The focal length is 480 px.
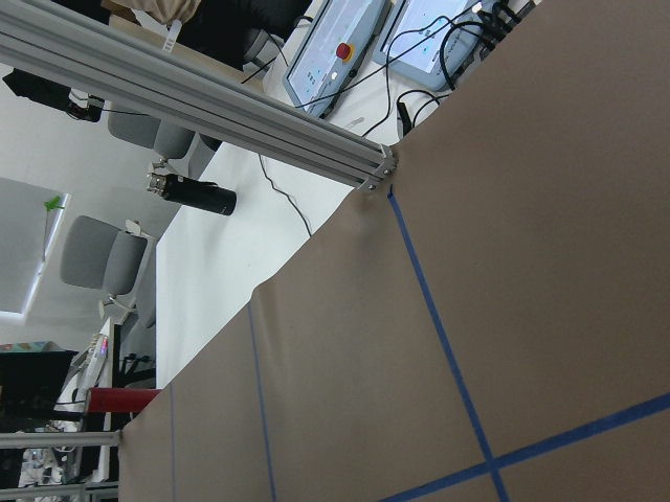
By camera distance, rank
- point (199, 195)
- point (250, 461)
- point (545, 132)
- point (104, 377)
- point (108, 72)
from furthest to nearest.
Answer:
point (104, 377)
point (199, 195)
point (250, 461)
point (545, 132)
point (108, 72)

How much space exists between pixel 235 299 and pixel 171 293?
0.489 meters

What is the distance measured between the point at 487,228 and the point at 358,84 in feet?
1.770

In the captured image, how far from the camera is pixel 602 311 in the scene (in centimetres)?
40.6

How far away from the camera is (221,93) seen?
0.499 m

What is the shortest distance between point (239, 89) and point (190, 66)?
0.177ft

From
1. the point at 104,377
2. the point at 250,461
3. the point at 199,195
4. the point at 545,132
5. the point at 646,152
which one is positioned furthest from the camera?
the point at 104,377

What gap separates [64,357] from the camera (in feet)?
6.638

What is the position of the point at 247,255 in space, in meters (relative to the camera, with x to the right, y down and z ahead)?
(-0.219, 0.015, 1.196)

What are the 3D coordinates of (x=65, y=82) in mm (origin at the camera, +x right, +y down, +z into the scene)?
(-252, -156, 449)

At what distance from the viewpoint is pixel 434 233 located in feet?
1.880

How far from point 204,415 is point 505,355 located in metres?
0.708

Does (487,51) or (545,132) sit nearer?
(545,132)

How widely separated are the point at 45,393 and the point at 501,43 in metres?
2.245

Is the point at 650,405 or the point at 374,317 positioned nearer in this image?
the point at 650,405

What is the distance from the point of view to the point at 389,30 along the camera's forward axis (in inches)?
33.34

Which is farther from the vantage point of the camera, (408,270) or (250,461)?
(250,461)

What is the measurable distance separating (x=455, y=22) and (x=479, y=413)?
0.552 metres

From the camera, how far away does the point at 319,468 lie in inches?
25.99

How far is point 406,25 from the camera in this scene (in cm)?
81.3

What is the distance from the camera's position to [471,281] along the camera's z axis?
0.518m

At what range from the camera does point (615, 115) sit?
0.428 metres

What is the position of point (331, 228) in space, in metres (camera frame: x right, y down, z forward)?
(-0.008, -0.032, 0.745)
